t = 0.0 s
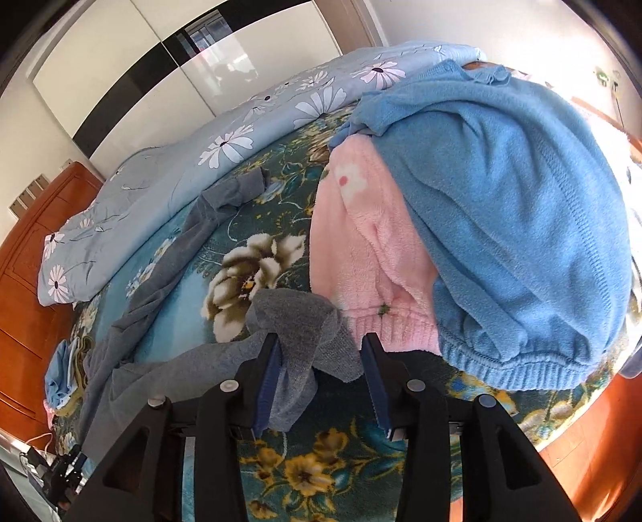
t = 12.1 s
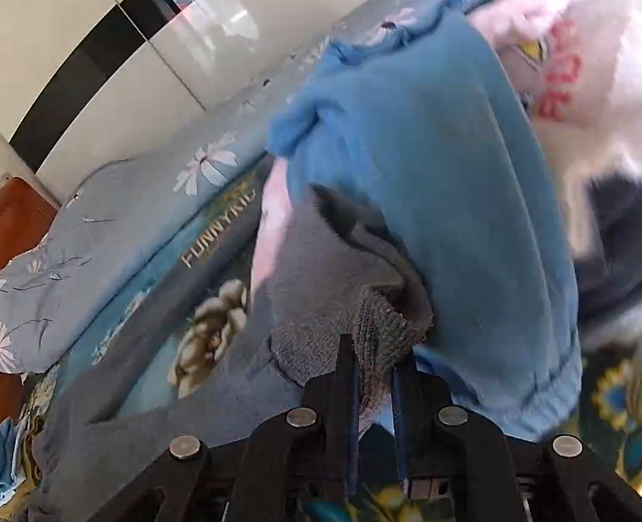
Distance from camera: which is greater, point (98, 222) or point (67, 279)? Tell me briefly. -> Point (98, 222) is farther.
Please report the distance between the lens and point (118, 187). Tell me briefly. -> 141.2 cm.
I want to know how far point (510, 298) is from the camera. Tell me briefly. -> Close to 9.9 cm.
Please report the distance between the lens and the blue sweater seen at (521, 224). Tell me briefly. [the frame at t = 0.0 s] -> Depth: 8.1 cm.
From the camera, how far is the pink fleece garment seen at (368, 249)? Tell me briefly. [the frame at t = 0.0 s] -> Roughly 17.3 cm from the viewpoint.
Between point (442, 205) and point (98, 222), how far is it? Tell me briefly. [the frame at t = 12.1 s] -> About 142.3 cm, straight-line.
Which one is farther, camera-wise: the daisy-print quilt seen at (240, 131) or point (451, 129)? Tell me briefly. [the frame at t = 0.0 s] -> The daisy-print quilt seen at (240, 131) is further.
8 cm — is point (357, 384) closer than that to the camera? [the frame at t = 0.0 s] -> no
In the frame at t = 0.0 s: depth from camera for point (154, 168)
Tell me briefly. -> 105.6 cm.
